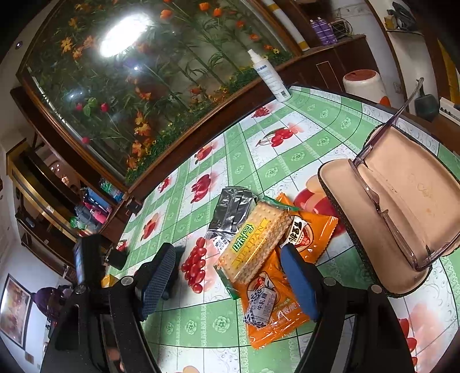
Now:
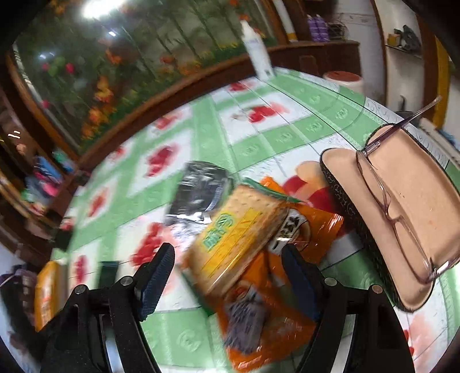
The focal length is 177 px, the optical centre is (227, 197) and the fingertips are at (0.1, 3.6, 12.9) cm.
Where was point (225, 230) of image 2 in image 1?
[247, 236]
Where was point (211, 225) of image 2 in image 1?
[238, 234]
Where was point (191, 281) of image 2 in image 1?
[224, 275]
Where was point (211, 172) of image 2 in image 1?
[241, 195]
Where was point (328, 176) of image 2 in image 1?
[323, 186]
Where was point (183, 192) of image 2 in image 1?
[220, 212]
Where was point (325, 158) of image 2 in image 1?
[323, 171]
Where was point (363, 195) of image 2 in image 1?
[358, 197]
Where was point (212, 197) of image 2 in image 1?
[241, 213]
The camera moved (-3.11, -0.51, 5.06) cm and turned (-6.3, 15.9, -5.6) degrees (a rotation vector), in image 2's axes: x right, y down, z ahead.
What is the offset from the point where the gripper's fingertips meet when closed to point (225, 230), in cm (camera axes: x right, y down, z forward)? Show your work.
Match in image 1: (247, 236)
Lens distortion: small
Corrected for the turn = (247, 236) rotated by (6.3, -15.9, 5.6) degrees = (195, 216)
Shift in x = 195 - 225 = -30 px
Pixels from centre = 195 - 227 = -32 px
Depth = (focal length × move right - pixels from centre × move ahead) / shift = (177 × (-3.11) - (-32) × 5.06) / (-30) = (-550.47 - (-161.92)) / (-30) = -388.55 / (-30) = 13.0 cm
Right of the camera = (x - centre x) × depth / focal length = (225 - 227) × 13.0 / 177 = -0.1 cm
Down from the camera = (y - centre y) × depth / focal length = (230 - 197) × 13.0 / 177 = 2.4 cm
Offset = (right, down, depth) - fingertips = (-0.1, 2.4, 13.0) - (0.1, 3.6, 12.9) = (-0.2, -1.2, 0.1) cm
Between the fingers? maybe
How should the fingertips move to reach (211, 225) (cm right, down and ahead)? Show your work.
Match in image 1: (238, 234)
Lens distortion: small
Corrected for the turn = (238, 234) rotated by (6.3, -15.9, 5.6) degrees = (186, 213)
Shift in x = 186 - 211 = -25 px
Pixels from centre = 186 - 227 = -41 px
Depth = (focal length × move right - pixels from centre × move ahead) / shift = (177 × (-3.11) - (-41) × 5.06) / (-25) = (-550.47 - (-207.46)) / (-25) = -343.01 / (-25) = 13.7 cm
Right of the camera = (x - centre x) × depth / focal length = (211 - 227) × 13.7 / 177 = -1.2 cm
Down from the camera = (y - centre y) × depth / focal length = (225 - 197) × 13.7 / 177 = 2.2 cm
Offset = (right, down, depth) - fingertips = (-1.2, 2.2, 13.7) - (0.1, 3.6, 12.9) = (-1.3, -1.4, 0.8) cm
Between the fingers? maybe
